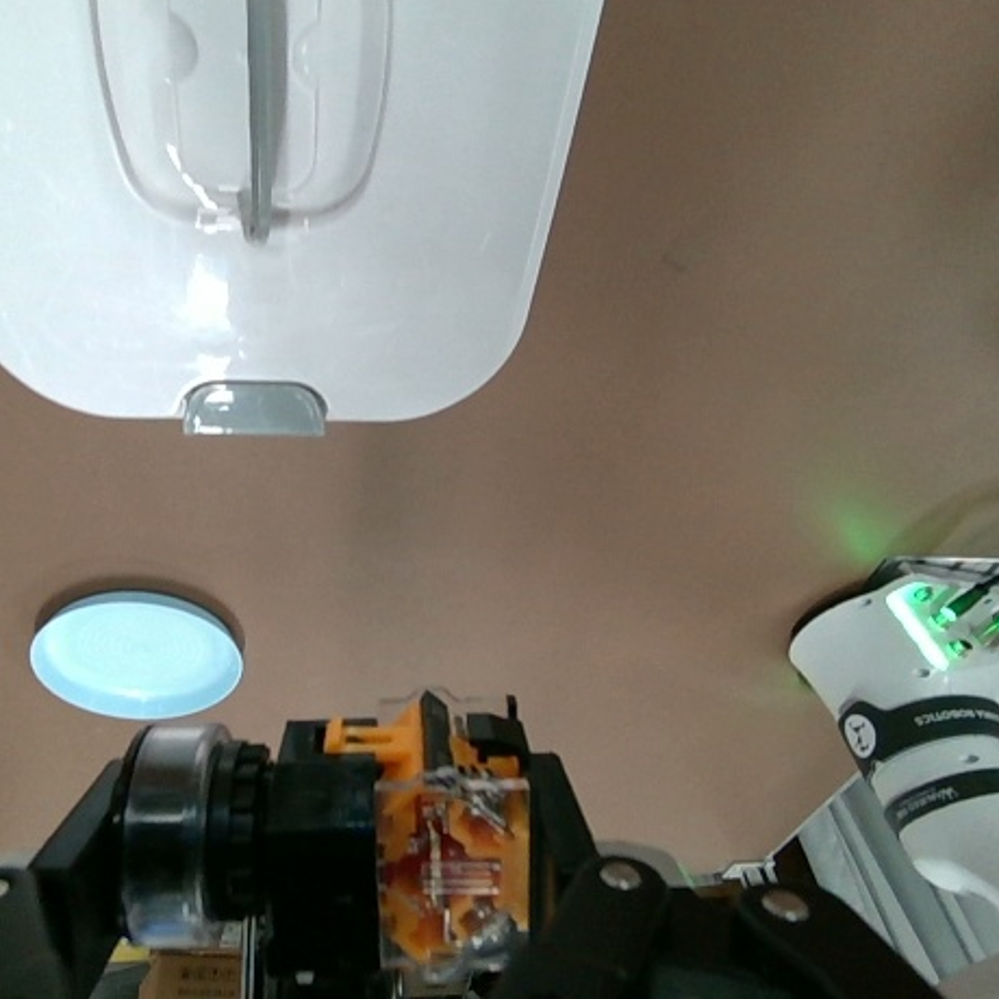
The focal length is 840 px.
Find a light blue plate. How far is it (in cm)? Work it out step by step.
Pixel: (129, 652)
Edge pixels: (31, 655), (242, 655)
Span in pixels = 242 - 31 = 211 px
True span: about 18.5 cm
Distance = focal length * true span / span in pixels = 840 * 18.5 / 211 = 73.6 cm
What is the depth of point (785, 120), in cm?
46.5
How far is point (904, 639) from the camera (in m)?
0.728
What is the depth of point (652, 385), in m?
0.590
